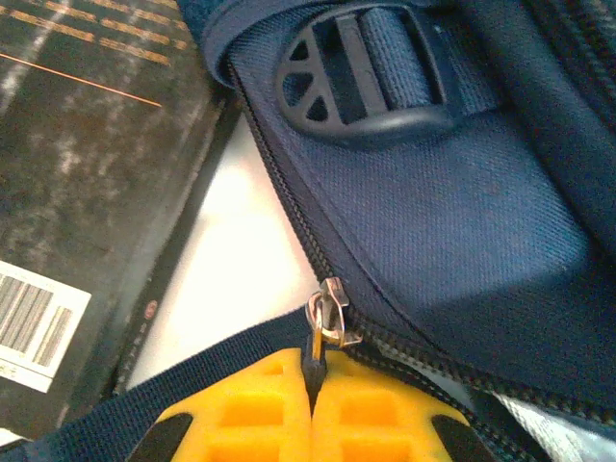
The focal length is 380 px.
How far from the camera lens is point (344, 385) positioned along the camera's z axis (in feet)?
0.242

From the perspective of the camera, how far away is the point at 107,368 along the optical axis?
0.109 metres

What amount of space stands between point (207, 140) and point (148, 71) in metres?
0.033

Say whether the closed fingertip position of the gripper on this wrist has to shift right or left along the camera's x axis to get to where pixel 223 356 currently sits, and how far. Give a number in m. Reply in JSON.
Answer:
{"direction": "left", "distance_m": 0.025}

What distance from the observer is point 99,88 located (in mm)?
126

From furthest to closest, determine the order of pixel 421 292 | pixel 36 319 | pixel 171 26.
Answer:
1. pixel 171 26
2. pixel 36 319
3. pixel 421 292

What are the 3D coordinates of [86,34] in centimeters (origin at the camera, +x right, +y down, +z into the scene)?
(-7.7, -6.9, 13.1)

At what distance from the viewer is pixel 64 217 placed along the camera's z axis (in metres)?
0.117

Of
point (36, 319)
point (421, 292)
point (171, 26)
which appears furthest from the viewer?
point (171, 26)

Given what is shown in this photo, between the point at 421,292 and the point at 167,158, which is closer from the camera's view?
the point at 421,292

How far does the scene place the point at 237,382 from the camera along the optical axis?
7.5cm

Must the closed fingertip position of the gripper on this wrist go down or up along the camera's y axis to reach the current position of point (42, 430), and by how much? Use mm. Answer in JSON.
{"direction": "down", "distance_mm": 20}

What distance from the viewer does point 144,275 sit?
0.113 m

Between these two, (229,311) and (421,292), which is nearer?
(421,292)

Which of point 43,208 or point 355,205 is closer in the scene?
point 355,205

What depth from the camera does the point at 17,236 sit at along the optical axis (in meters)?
0.116

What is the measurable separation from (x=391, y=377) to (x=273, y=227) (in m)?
0.066

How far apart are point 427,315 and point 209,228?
0.264 feet

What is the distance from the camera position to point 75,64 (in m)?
0.129

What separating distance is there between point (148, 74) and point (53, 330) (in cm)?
8.6

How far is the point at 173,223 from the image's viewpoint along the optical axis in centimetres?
11.7

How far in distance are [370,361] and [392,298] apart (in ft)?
0.048

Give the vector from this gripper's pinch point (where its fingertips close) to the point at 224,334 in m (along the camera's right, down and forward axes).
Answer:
(-0.027, -0.002, 0.028)

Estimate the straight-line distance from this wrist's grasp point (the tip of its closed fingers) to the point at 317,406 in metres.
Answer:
0.027

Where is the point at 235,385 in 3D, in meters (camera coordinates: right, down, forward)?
(-0.014, 0.030, 0.074)

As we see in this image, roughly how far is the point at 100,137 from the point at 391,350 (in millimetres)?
110

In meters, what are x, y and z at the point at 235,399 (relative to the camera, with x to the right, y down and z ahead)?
(-0.013, 0.031, 0.071)
